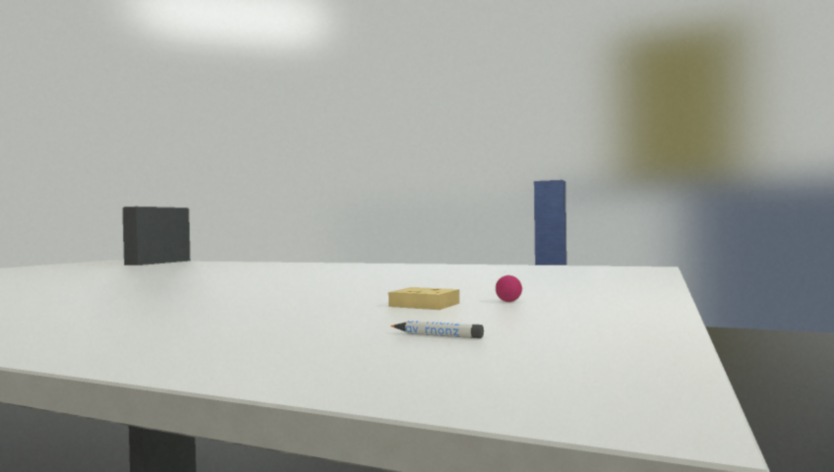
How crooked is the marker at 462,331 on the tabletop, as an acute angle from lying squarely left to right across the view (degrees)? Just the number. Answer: 23
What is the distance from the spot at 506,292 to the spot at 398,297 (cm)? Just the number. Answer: 14.7
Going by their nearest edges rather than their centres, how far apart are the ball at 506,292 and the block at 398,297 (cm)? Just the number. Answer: 5.0
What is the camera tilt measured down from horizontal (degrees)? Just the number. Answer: 1
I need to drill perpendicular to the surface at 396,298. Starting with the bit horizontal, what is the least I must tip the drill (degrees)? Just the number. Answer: 0
